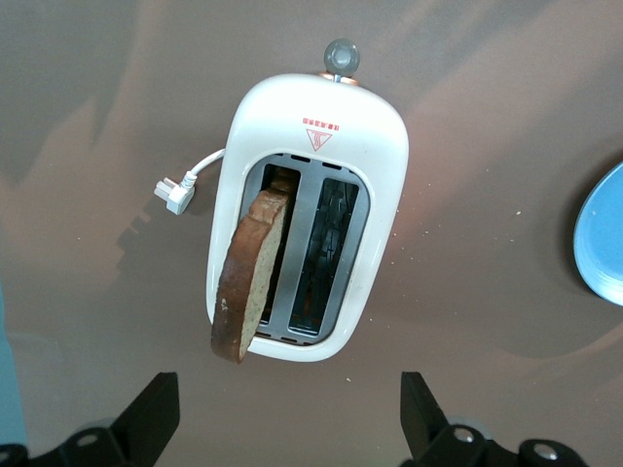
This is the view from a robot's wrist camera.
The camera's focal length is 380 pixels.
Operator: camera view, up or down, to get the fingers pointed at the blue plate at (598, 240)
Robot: up
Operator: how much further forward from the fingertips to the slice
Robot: 0.055 metres
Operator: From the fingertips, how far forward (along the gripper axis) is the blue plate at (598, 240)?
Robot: 0.264 metres
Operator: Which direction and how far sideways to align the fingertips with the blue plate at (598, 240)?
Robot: right by 0.331 metres
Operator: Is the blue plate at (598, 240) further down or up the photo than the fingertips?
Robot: up
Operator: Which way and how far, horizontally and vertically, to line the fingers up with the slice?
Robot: left by 0.023 metres, then up by 0.055 metres
